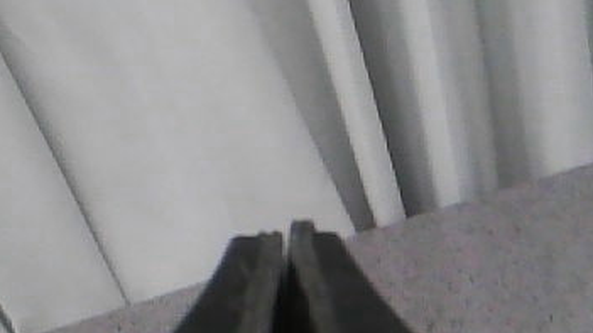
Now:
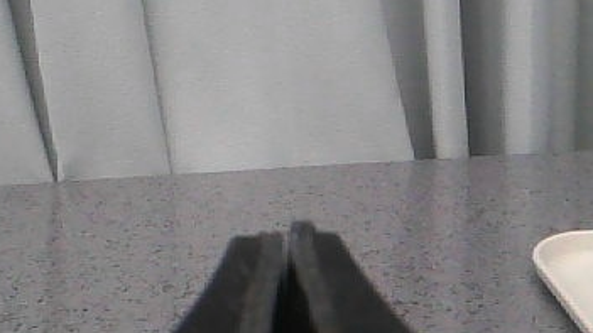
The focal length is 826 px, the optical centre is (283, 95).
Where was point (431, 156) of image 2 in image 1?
[371, 226]
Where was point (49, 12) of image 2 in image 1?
out of view
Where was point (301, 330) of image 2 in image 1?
on the gripper
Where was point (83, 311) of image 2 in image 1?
out of view
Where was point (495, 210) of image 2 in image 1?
[444, 315]
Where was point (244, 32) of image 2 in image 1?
[165, 160]
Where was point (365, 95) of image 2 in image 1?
[297, 189]
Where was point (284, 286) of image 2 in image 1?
on the gripper
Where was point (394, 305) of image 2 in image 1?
out of view
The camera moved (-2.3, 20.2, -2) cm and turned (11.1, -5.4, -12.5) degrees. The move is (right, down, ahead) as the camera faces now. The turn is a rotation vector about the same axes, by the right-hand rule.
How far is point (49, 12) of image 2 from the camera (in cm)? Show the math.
In image 1: out of view, so can't triangulate
Depth ≈ 60.8 cm
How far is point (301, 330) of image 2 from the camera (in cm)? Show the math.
In image 1: it moves with the camera, so can't triangulate
Depth ≈ 9.9 cm
